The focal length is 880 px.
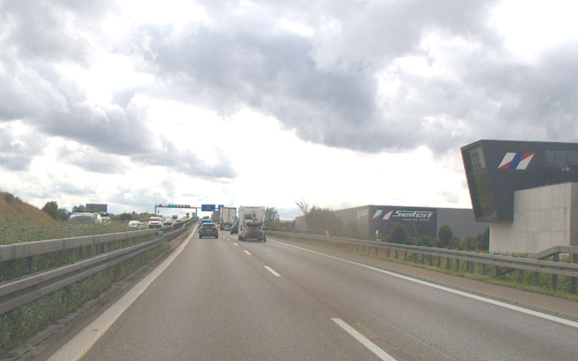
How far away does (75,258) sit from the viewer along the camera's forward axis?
15629mm

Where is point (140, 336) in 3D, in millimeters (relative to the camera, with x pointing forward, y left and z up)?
(11736, 2004, -2016)

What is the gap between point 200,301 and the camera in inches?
676

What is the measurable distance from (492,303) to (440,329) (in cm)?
497

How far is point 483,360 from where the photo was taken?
1037cm

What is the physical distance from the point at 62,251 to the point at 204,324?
11.6ft

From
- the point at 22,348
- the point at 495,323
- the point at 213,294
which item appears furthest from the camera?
the point at 213,294

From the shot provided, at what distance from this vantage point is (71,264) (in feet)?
51.1

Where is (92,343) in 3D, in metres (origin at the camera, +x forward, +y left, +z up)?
(10.89, 2.48, -1.96)

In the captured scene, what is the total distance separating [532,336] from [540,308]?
16.2 ft

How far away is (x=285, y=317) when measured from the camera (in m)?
14.6

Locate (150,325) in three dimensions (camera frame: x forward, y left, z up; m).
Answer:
(13.08, 2.08, -2.08)

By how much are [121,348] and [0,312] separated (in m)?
1.66

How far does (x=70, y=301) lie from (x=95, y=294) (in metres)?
2.92

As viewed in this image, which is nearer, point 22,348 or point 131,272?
point 22,348

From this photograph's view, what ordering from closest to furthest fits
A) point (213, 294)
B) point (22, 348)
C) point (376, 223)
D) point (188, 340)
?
1. point (22, 348)
2. point (188, 340)
3. point (213, 294)
4. point (376, 223)

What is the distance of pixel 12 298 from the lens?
1038 centimetres

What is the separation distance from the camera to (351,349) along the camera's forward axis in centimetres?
1101

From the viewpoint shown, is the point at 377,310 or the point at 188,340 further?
the point at 377,310

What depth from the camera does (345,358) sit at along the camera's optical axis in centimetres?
1021

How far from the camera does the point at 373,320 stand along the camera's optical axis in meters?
14.2

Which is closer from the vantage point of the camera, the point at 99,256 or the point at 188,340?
the point at 188,340

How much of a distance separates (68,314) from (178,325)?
2.23 metres
